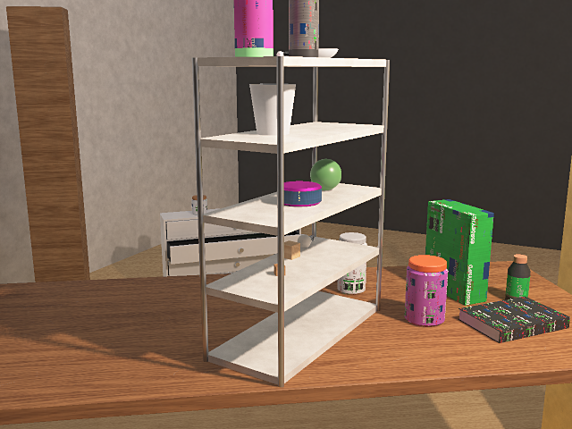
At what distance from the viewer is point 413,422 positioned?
7.252 feet

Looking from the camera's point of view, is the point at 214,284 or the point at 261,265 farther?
the point at 261,265

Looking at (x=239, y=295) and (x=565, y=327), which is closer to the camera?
(x=239, y=295)

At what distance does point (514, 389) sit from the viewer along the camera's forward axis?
2438 millimetres

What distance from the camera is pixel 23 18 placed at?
2.546m

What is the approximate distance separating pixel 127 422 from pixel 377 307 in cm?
129.9

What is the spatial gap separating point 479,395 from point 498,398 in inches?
2.80

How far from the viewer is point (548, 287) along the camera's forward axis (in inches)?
59.16

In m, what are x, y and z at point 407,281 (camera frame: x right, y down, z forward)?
(0.260, 0.145, 1.283)

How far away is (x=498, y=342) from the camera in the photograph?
1198 mm

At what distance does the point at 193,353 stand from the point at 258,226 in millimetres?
326

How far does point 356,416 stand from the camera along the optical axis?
224.5cm

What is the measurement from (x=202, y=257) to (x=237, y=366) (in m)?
0.209

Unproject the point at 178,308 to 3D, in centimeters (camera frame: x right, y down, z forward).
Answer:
(-24.7, 21.7, 137.1)

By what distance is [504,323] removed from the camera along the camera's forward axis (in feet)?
4.033

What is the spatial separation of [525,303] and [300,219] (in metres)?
0.626

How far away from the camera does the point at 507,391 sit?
7.933 ft

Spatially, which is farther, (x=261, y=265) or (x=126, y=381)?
(x=261, y=265)

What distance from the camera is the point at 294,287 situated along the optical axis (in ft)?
3.560

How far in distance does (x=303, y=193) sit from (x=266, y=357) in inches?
12.27

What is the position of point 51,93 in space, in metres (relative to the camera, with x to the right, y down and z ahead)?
(-1.034, -0.534, 2.631)
